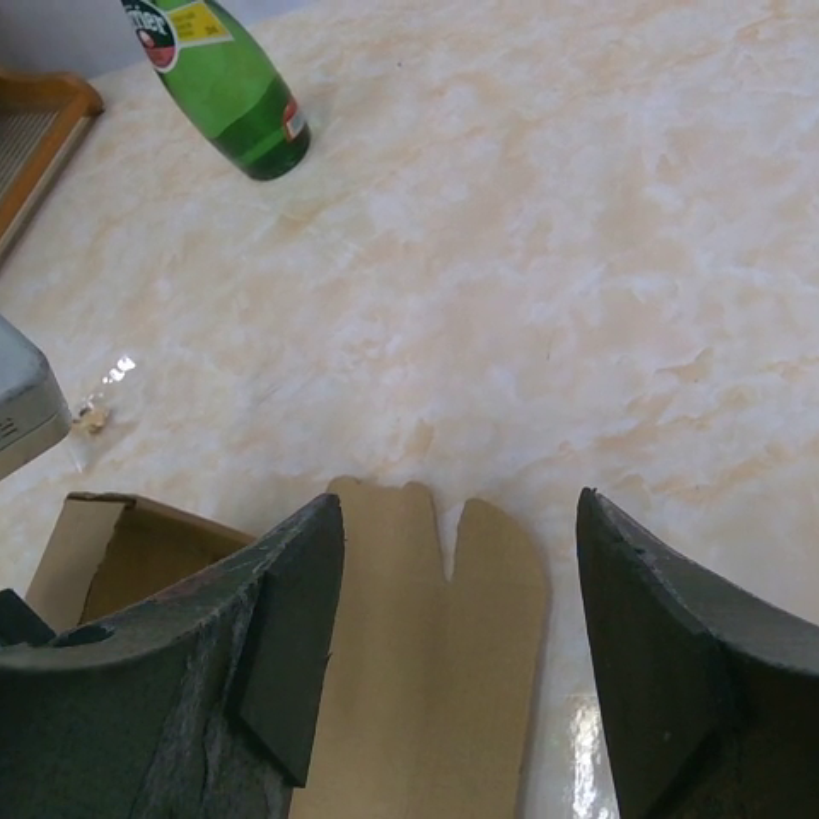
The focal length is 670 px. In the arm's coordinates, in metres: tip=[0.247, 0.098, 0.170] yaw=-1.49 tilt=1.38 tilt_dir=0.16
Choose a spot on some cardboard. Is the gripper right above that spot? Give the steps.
Cardboard: pixel (434, 657)
Where the gripper would land: (599, 634)
Error right in the picture ≈ -0.076 m
Error up in the picture ≈ -0.006 m
Picture right, in the arm's axes = (cos(yaw), sin(yaw)) = (cos(-1.49), sin(-1.49)) = (0.081, -0.997)
Picture up, in the arm's axes = (-sin(yaw), cos(yaw)) = (0.997, 0.081)
Move = error right × picture right + error up × picture up = -0.076 × (0.081, -0.997) + (-0.006) × (0.997, 0.081) = (-0.012, 0.075) m
Target = tip + move = (0.247, 0.098) + (-0.012, 0.075) = (0.235, 0.173) m
Distance to move = √((-0.012)² + 0.075²) = 0.076 m
Lined up (within 0.02 m)? 0.076 ≥ 0.02, so no
